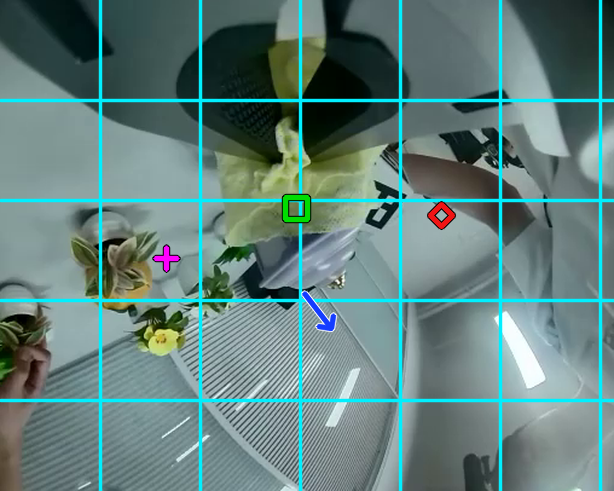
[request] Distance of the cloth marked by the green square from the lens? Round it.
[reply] roughly 0.1 meters
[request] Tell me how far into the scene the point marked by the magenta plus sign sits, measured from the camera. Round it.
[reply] roughly 0.3 meters
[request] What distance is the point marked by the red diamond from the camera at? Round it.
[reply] roughly 2.8 meters
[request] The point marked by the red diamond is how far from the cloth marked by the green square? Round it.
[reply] roughly 3.6 meters
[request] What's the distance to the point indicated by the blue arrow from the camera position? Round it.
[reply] roughly 1.3 meters
